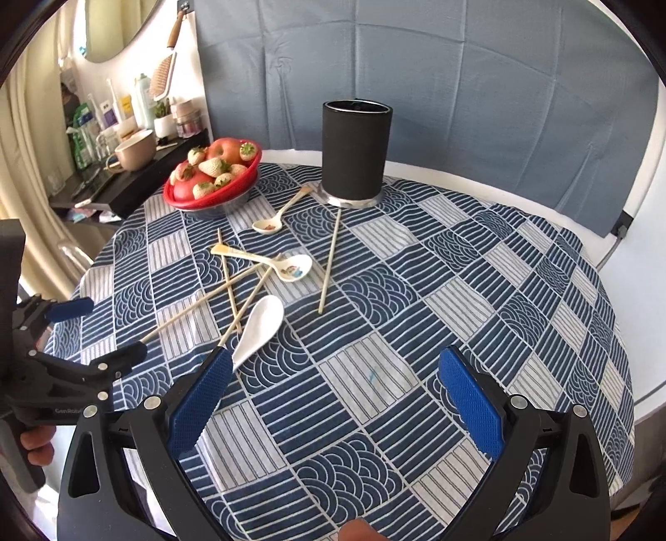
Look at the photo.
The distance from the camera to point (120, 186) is 378 millimeters.
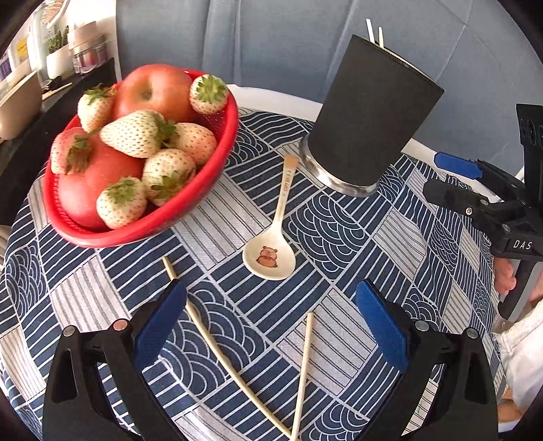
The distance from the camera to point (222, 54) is 256 millimeters.
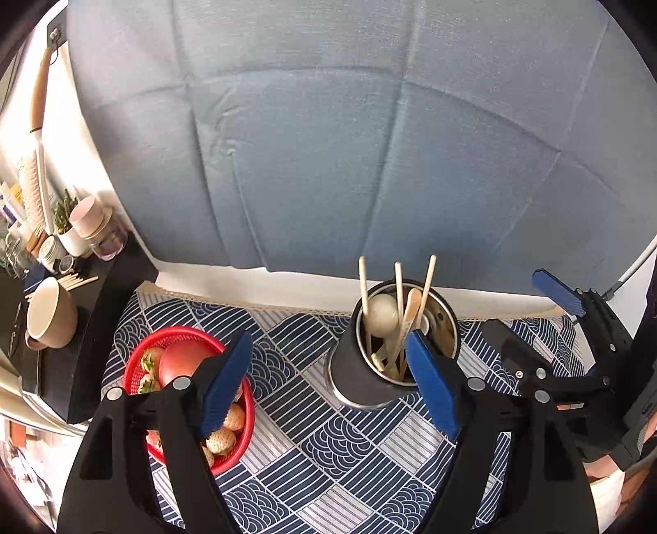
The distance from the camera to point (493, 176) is 223 millimeters.
